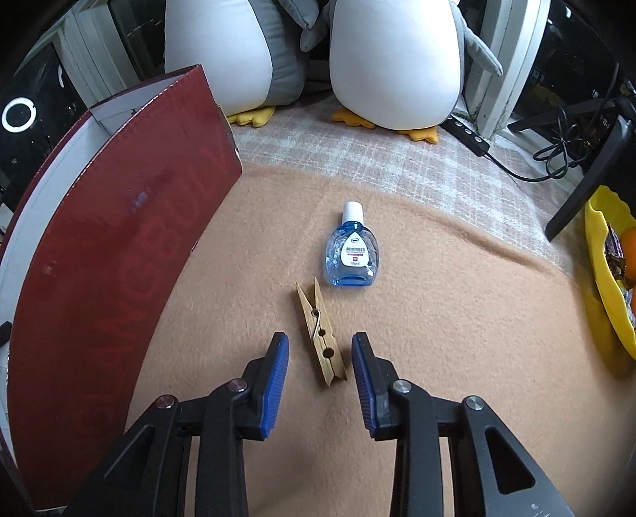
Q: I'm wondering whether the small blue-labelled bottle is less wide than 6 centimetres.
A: Yes.
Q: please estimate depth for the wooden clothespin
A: 12.8 centimetres.
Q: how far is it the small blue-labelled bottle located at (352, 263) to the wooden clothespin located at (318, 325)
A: 3.8 centimetres.
